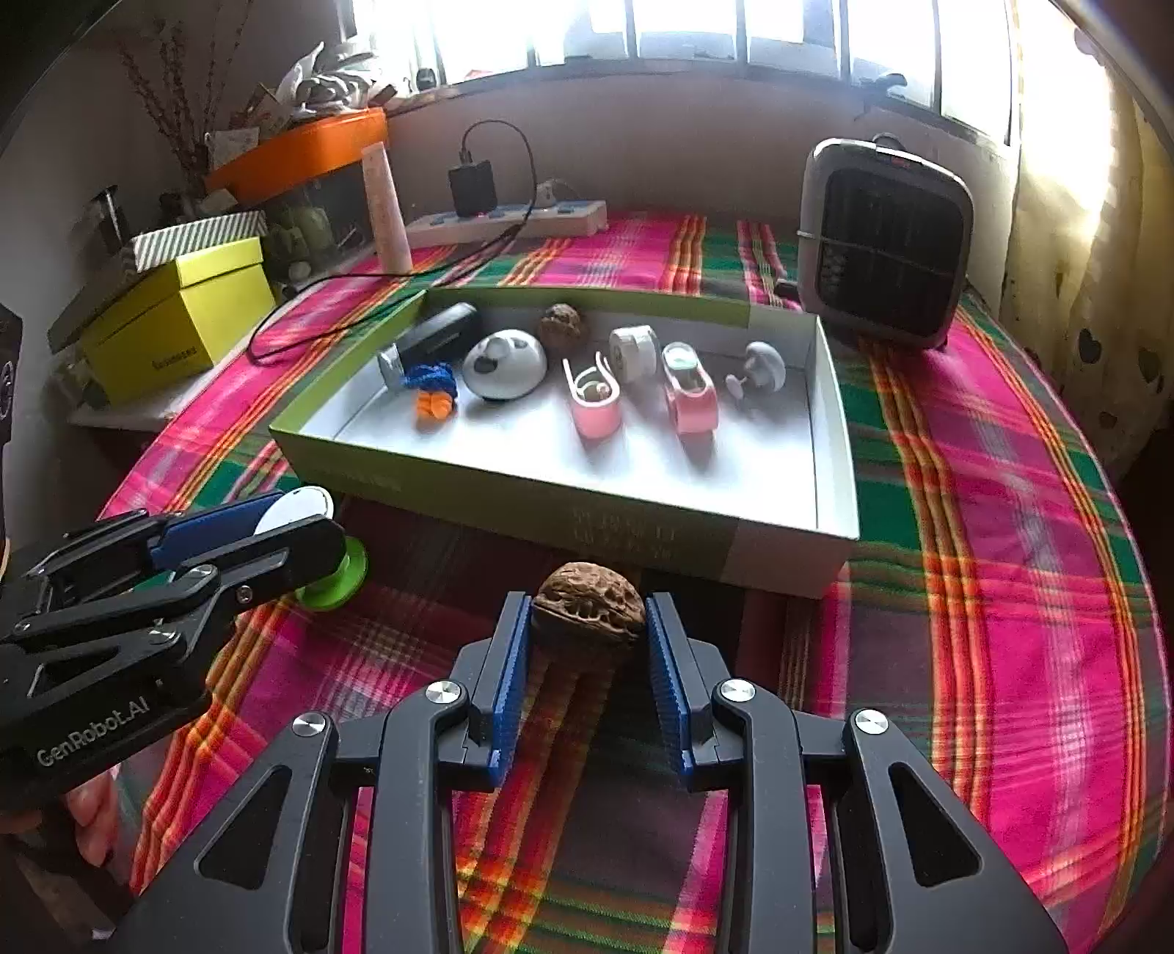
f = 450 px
How wide do my fingers need to spread to hold the walnut at x=585, y=614? Roughly is fine. Use a full sentence. -> A grasp on the walnut at x=585, y=614 requires a jaw opening of about 3 cm.
I'd like the distance from the camera to the pink plastic clip at x=593, y=389. Roughly is fine. Use a full sentence. -> The depth at the pink plastic clip at x=593, y=389 is 20 cm.
what depth is the walnut at x=585, y=614 at
Roughly is fine. Use a full sentence. -> The depth of the walnut at x=585, y=614 is 11 cm.
